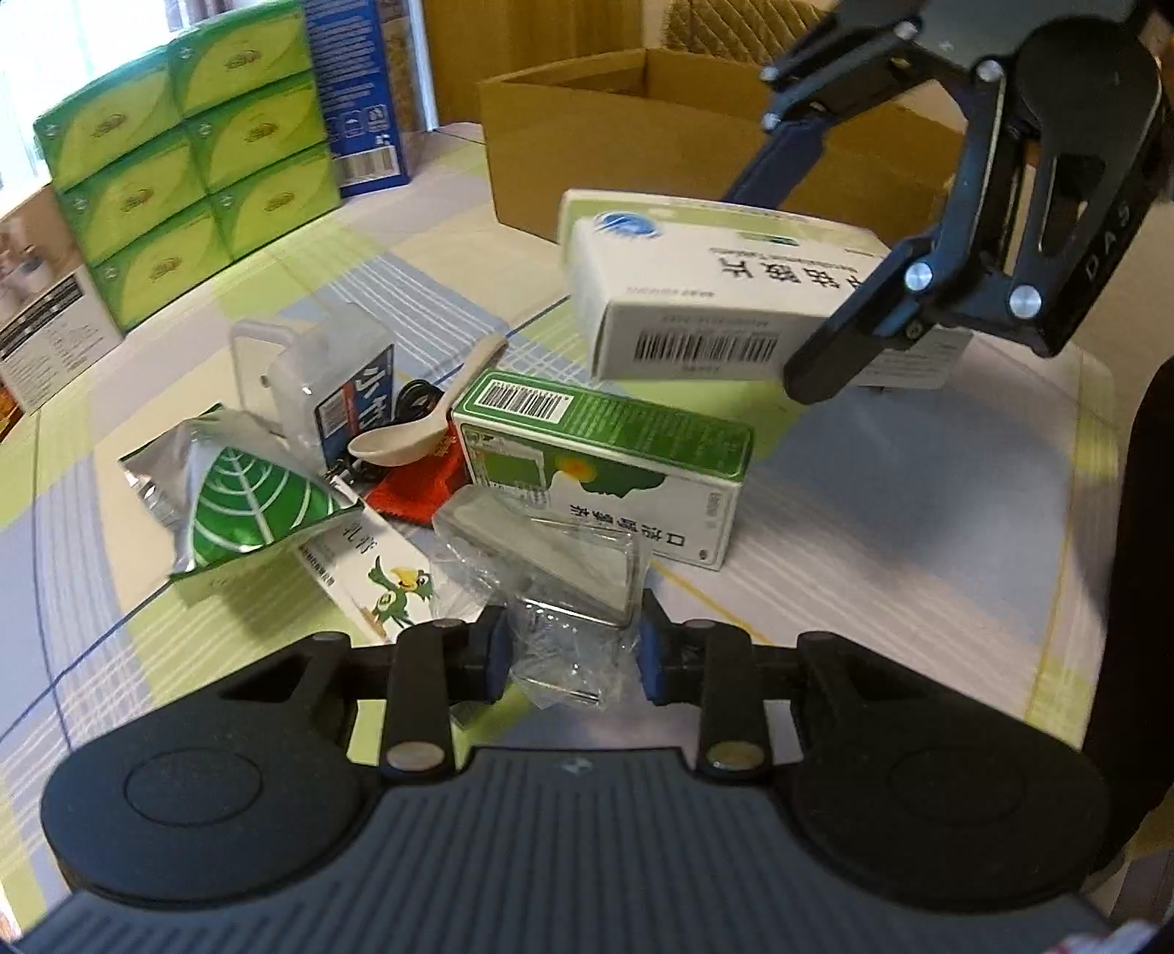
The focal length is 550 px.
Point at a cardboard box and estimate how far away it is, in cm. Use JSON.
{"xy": [633, 465], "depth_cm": 18.8}
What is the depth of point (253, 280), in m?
0.405
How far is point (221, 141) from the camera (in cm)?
34.8
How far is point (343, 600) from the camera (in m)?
0.190
